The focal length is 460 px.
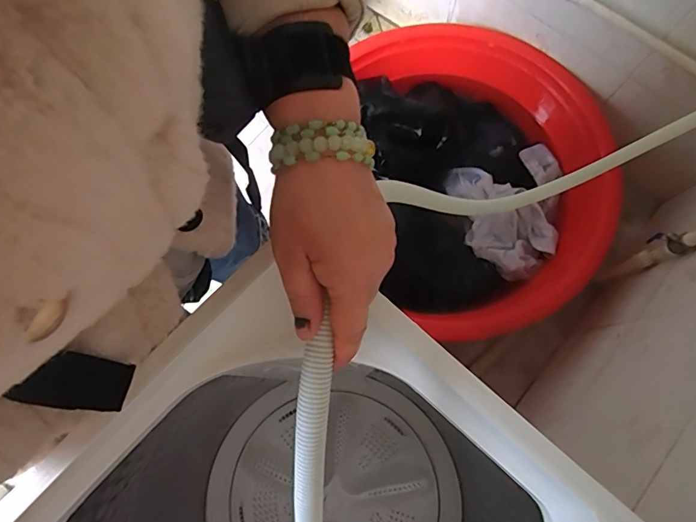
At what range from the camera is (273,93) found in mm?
261

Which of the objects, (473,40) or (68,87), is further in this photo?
(473,40)

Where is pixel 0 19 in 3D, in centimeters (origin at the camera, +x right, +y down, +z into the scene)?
(-7.2, -5.0, 9.5)

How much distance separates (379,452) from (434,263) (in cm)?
52.4

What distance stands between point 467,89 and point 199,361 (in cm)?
113.7

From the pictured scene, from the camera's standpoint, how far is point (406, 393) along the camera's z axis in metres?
0.807

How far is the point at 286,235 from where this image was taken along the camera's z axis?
25.5 centimetres

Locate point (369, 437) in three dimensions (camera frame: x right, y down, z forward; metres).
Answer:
(0.039, 0.318, 0.836)

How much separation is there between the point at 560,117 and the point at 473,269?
1.430 ft

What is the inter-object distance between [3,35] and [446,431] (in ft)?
2.497

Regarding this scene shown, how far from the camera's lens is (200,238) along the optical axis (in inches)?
13.60

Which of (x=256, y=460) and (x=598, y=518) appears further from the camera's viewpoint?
(x=256, y=460)

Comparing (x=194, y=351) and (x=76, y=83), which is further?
(x=194, y=351)

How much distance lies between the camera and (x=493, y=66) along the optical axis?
121.2 cm

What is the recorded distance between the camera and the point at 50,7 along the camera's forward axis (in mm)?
99

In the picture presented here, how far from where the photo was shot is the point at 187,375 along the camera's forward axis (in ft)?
1.152

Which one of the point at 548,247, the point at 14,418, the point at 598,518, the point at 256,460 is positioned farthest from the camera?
the point at 548,247

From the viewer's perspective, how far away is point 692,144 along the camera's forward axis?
1018 millimetres

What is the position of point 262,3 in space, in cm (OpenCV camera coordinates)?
(-4.5, -13.7, 24.6)

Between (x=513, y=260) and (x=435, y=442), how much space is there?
0.493 m

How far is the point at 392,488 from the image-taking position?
78.7 centimetres

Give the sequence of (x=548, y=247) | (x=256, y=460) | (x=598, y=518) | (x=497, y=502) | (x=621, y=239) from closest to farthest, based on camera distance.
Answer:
(x=598, y=518) → (x=497, y=502) → (x=256, y=460) → (x=548, y=247) → (x=621, y=239)

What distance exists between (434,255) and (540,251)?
25.2 cm
